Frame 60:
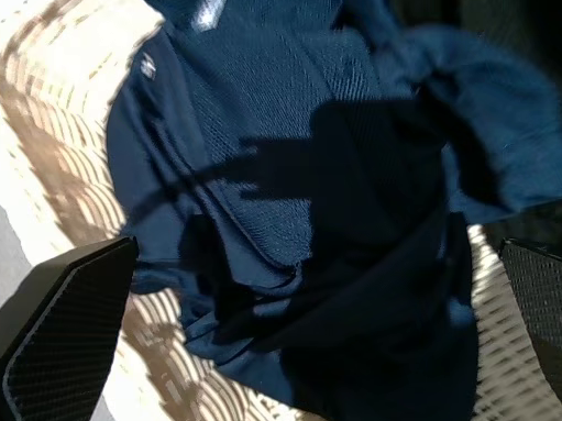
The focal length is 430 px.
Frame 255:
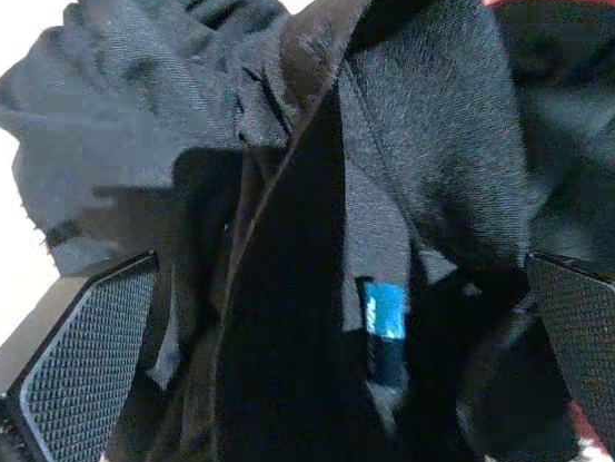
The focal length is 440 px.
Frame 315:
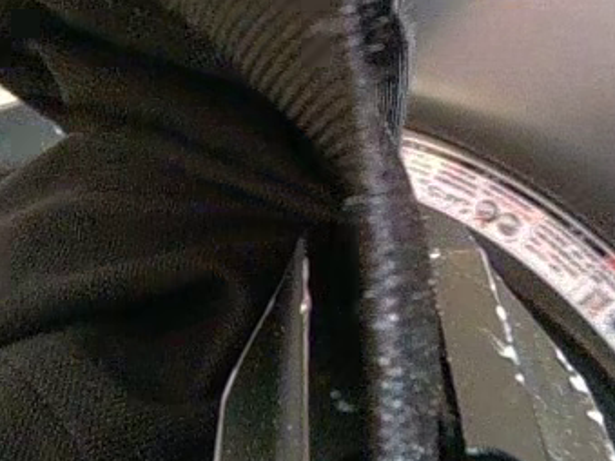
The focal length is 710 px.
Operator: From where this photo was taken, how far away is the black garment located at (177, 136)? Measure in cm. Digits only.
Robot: 11.8
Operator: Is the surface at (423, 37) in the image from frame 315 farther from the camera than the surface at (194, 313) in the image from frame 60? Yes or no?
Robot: Yes
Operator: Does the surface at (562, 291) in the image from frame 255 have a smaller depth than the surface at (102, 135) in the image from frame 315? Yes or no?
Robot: Yes
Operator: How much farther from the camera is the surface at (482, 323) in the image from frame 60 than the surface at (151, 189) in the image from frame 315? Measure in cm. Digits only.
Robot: 7.9
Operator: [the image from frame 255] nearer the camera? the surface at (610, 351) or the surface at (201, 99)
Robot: surface at (610, 351)
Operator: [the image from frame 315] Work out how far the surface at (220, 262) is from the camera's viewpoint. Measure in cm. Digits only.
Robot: 11.6
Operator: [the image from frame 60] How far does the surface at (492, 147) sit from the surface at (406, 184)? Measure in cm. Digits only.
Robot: 3.1
